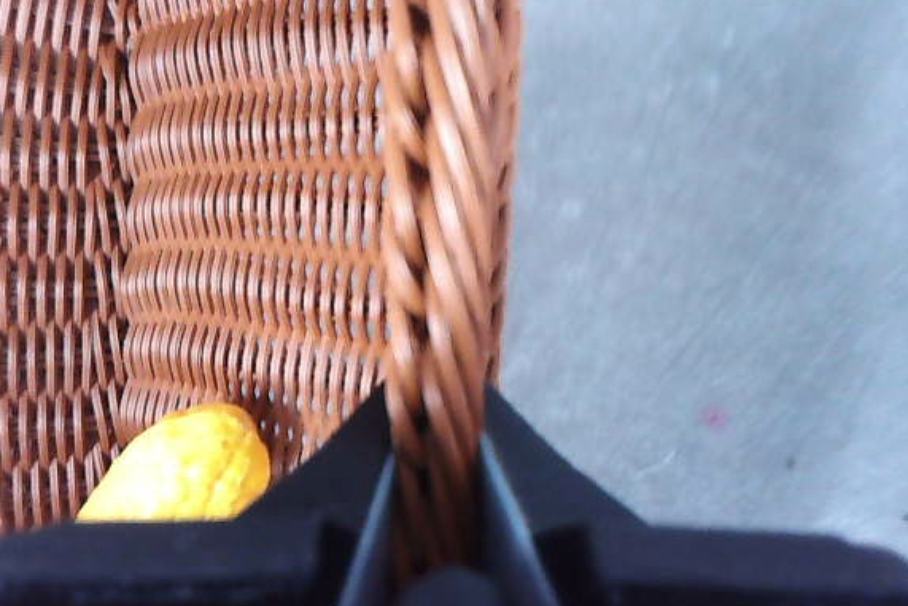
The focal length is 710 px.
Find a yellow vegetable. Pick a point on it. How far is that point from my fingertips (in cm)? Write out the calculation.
Where the fingertips would meet: at (449, 418), depth ~ 12.3 cm
Yellow vegetable: at (199, 463), depth ~ 16.7 cm
Ahead = object depth - fingertip depth = 16.7 - 12.3 = 4.4 cm
Right of the fingertips ~ -5.8 cm
Down from the fingertips ~ 2.1 cm
Total distance = sqrt(ahead**2 + right**2 + down**2) = sqrt(4.4**2 + (-5.8)**2 + 2.1**2) = 7.6 cm
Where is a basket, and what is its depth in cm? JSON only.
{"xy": [220, 88], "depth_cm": 20.7}
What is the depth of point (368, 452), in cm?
9.5
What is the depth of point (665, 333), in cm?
35.5
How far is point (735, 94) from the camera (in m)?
0.382
